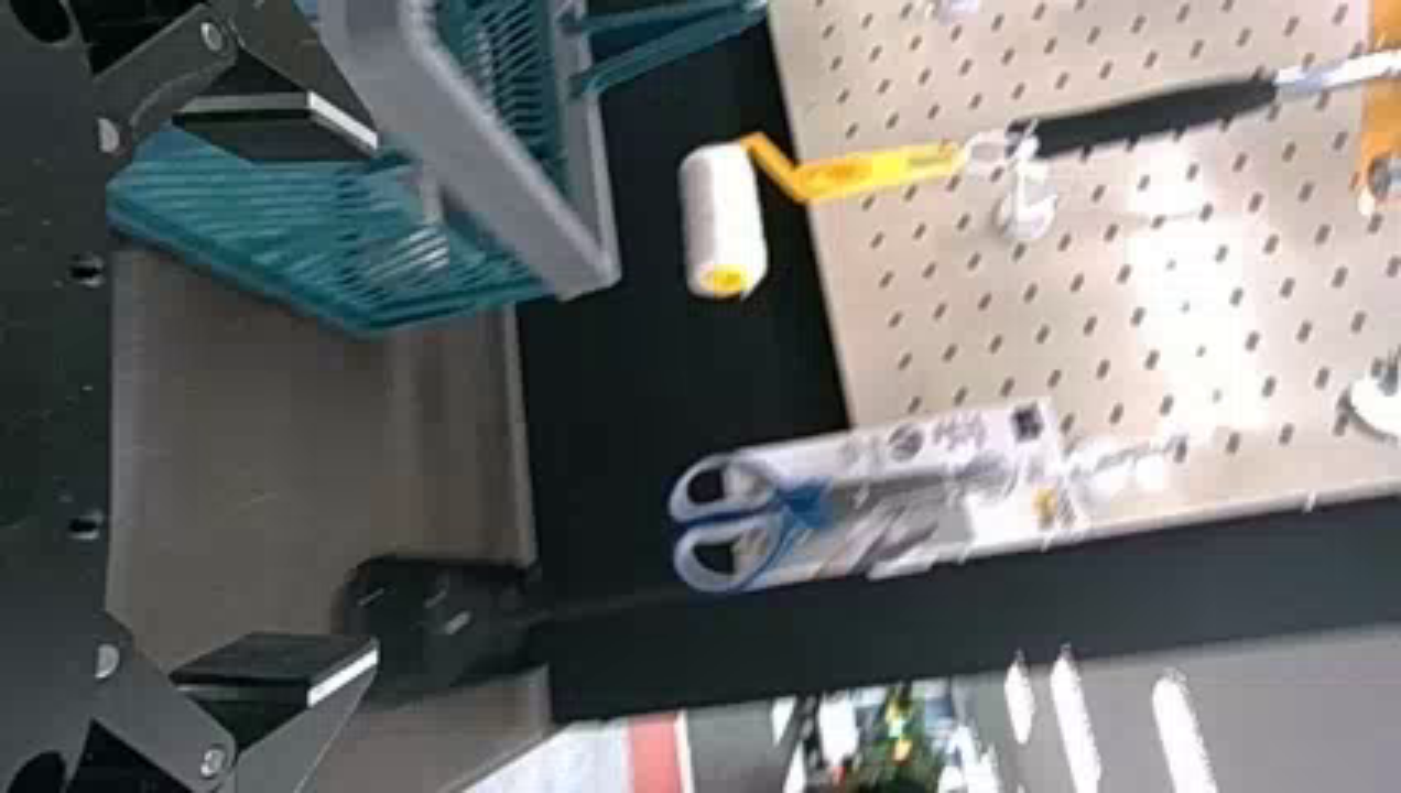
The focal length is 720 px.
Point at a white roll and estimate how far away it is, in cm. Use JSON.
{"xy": [728, 249], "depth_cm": 39.1}
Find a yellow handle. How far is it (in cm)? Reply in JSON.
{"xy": [867, 173], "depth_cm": 39.8}
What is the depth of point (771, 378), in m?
0.548
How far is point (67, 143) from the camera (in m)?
0.075
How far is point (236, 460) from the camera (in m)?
0.314
